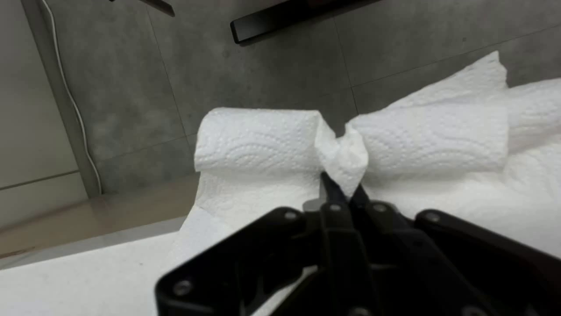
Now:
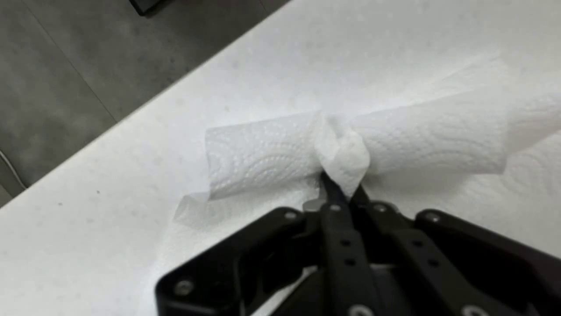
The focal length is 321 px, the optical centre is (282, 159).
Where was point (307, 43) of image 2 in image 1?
hidden
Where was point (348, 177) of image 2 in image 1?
moved
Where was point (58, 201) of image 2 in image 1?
[141, 261]
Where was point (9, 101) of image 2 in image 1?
[104, 79]
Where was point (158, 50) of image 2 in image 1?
[240, 76]
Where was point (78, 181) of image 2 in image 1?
[162, 252]
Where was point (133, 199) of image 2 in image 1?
hidden
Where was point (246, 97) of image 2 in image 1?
hidden
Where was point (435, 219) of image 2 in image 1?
on the gripper
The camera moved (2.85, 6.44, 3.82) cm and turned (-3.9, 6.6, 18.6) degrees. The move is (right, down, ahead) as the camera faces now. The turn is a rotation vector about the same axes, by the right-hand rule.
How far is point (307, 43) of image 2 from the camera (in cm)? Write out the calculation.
Match in image 1: hidden, so can't triangulate
Estimated depth ≈ 15.6 cm
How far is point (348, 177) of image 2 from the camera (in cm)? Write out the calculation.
Match in image 1: it moved, so can't triangulate
Estimated depth ≈ 15.1 cm
